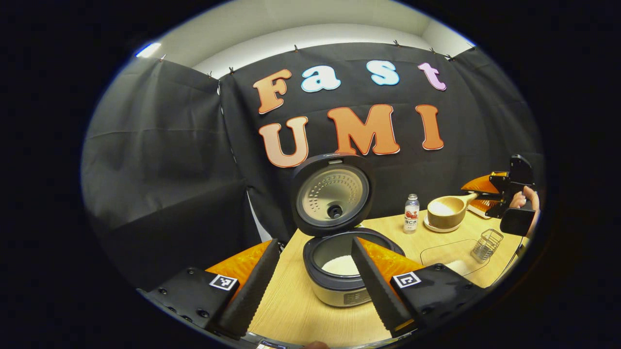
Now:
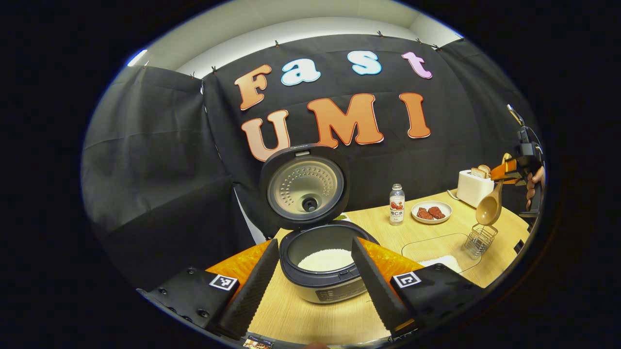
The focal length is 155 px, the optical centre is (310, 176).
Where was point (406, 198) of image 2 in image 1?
[420, 208]
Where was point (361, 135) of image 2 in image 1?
[379, 145]
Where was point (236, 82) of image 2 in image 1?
[254, 85]
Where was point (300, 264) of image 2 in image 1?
[324, 268]
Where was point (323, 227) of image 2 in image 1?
[346, 233]
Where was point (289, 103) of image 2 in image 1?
[309, 110]
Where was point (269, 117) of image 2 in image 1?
[289, 123]
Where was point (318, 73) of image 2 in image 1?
[338, 82]
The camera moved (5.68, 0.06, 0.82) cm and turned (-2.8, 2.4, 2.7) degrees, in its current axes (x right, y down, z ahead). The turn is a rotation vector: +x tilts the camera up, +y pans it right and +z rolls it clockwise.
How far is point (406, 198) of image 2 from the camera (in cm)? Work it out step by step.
Match in image 1: (420, 208)
Lens distortion: too large to triangulate
Estimated depth ≈ 77.8 cm
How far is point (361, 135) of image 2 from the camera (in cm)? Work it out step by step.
Match in image 1: (379, 145)
Lens distortion: too large to triangulate
Estimated depth ≈ 73.9 cm
